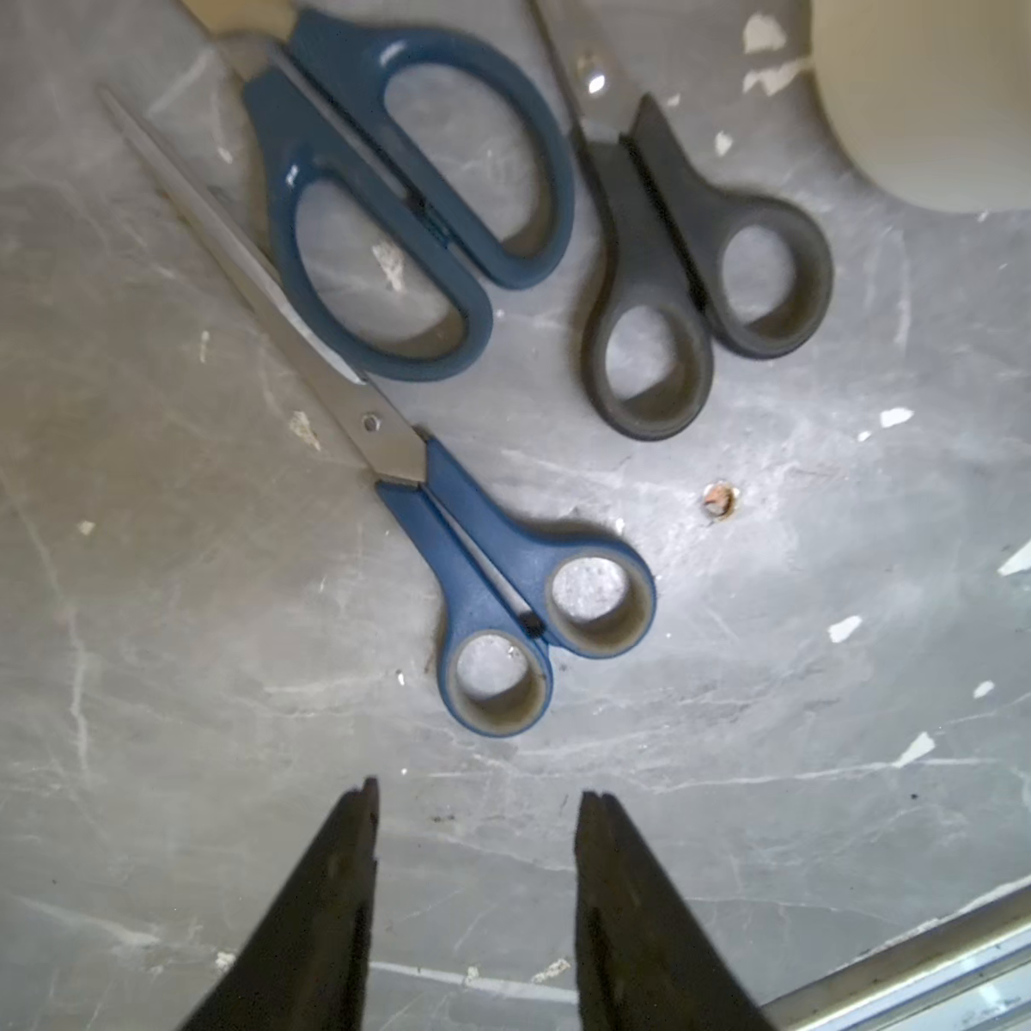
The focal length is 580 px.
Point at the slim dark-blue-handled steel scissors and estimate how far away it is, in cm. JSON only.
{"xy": [336, 58], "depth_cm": 11.7}
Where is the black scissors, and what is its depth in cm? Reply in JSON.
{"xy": [674, 220], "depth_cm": 13.0}
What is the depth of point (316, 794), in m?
0.17
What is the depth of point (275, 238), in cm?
12.5
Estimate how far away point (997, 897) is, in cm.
20.8
